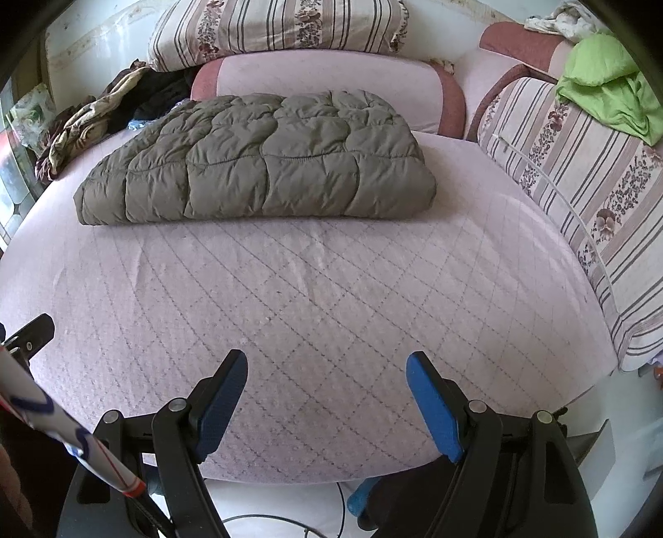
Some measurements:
Prompt: distance from camera to the point at (x=377, y=394) (millimeters)? No need to be exact. Leave out the unit.
Response: 209

Prompt: distance from camera to the folded jacket at (x=265, y=165) (millimeters)? No need to be exact. Leave out the unit.
Response: 258

Prompt: distance from camera to the point at (x=491, y=270) (millimeters)? No need to be exact. Leave out the unit.
Response: 303

Prompt: distance from camera to the point at (x=117, y=236) (millimeters)? No need to be exact. Leave out the unit.
Response: 275

Prompt: distance from camera to the point at (x=346, y=179) (millimeters)? No need to be exact. Leave out the unit.
Response: 271

